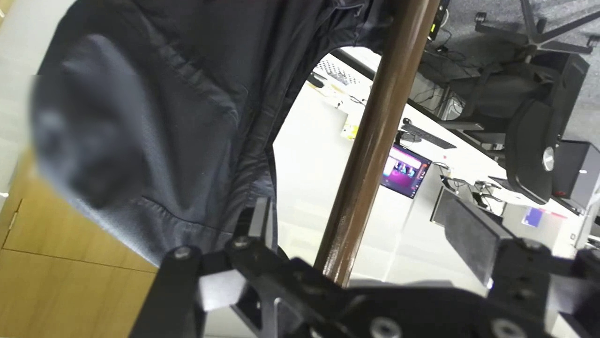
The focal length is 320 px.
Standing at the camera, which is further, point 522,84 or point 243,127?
point 522,84

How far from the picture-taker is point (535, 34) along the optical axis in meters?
1.770

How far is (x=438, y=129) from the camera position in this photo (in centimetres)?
213.0

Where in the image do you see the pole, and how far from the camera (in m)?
[375, 141], 0.322 m

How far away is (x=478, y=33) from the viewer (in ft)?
6.991

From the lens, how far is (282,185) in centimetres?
257.1

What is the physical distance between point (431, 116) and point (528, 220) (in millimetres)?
2477

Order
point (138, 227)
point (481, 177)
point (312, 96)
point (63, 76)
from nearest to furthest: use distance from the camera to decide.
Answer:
1. point (63, 76)
2. point (138, 227)
3. point (312, 96)
4. point (481, 177)

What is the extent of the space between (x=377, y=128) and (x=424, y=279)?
3.640 meters

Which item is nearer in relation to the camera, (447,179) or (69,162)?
(69,162)

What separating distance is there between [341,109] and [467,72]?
109.6cm

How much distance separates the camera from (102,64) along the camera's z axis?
0.223m

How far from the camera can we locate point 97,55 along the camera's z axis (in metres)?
0.220

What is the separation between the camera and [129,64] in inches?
9.11

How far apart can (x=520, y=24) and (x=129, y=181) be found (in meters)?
2.389

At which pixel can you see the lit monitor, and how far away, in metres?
[404, 171], 2.642 metres

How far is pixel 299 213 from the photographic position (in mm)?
2688

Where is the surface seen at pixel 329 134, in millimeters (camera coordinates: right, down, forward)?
(283, -279, 2663)

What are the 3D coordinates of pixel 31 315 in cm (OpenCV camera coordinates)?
(-153.7, 85.5, 187.3)
